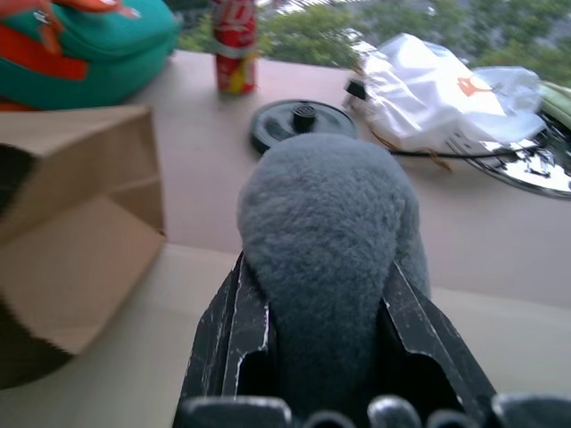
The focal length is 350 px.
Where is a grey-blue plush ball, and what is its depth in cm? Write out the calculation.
Position in the image: (327, 209)
Opposite edges: (307, 135), (372, 394)
Apparent size = sqrt((372 - 307)^2 + (394 - 135)^2) = 267 px
Physical size ≈ 5.7 cm
Depth = focal length * physical size / apparent size = 350 * 5.7 / 267 = 7.5 cm
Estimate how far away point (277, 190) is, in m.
0.07
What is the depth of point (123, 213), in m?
0.21
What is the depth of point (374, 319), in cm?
6.3
